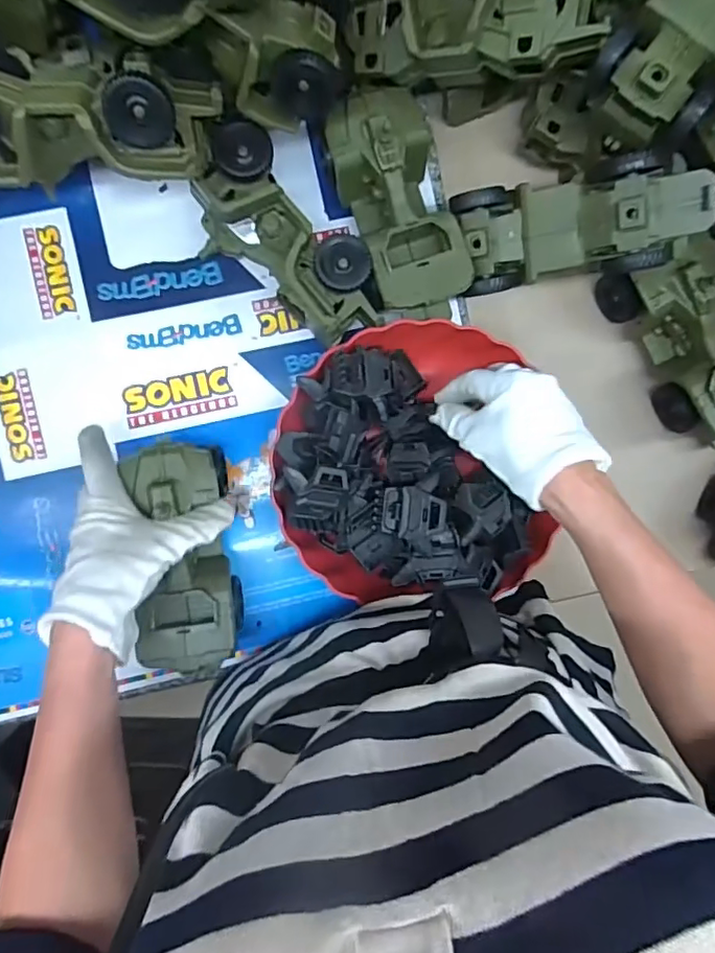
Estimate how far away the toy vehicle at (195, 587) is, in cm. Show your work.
Opposite edges: (173, 442), (194, 676)
Real span ≈ 19.3 cm
Apparent span = √((194 − 173)² + (676 − 442)²) = 235 px
Focal length ≈ 590 px
Depth = focal length × real span / apparent span = 590 × 19.3 / 235 = 48.5 cm
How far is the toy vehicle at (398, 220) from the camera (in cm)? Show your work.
Opposite edges: (362, 91), (434, 317)
Real span ≈ 19.3 cm
Apparent span = √((434 − 362)² + (317 − 91)²) = 237 px
Depth = focal length × real span / apparent span = 590 × 19.3 / 237 = 48.0 cm
